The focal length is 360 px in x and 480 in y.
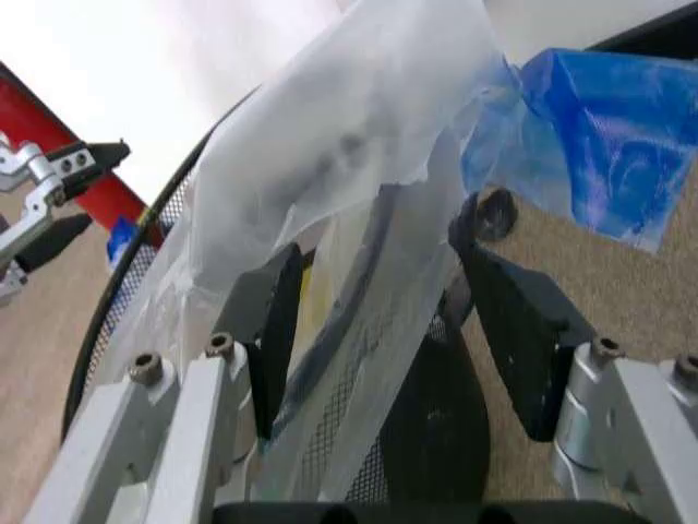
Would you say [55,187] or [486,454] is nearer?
[55,187]

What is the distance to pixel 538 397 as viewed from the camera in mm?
92

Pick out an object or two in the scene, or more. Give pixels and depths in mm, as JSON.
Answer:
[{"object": "trash bin", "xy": [425, 426], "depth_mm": 367}]

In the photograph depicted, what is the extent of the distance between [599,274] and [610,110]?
0.674ft

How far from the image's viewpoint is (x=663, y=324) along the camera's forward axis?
0.302m

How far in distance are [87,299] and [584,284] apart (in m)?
1.219

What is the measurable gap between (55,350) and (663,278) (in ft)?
4.384

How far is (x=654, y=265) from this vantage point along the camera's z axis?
1.066 feet

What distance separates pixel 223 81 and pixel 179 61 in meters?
0.070

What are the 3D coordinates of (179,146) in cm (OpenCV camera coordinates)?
(-32.8, -17.4, 68.2)

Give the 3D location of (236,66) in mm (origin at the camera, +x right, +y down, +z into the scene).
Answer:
(-168, -225, 527)

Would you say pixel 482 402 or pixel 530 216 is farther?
pixel 530 216

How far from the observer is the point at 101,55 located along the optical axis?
0.567m

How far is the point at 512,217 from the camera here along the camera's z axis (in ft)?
1.385

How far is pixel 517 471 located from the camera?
0.319m

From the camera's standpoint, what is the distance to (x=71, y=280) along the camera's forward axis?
1191 mm

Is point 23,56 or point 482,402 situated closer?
point 482,402

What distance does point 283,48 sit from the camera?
1.616 ft
